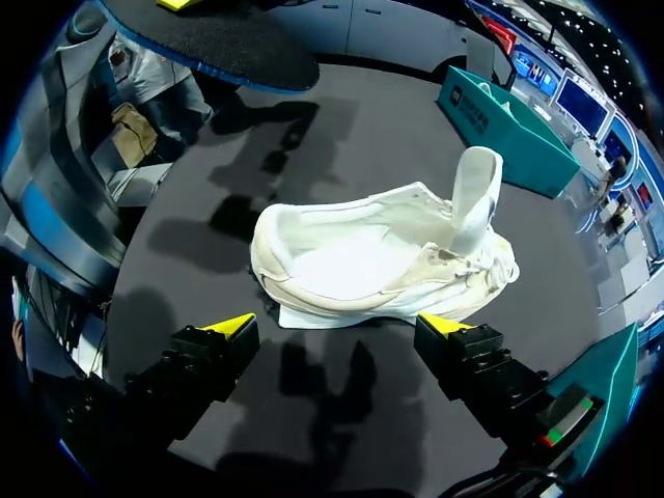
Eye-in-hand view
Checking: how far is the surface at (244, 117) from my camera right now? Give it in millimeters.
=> Estimated at 402 millimeters.
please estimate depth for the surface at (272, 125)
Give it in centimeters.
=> Somewhere near 38.5 centimeters.
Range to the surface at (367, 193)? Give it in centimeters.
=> Maybe 30.3 centimeters.
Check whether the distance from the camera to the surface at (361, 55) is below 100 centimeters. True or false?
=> False.
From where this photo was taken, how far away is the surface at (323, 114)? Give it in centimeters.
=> Roughly 41.7 centimeters from the viewpoint.
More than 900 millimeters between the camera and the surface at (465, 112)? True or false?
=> False.
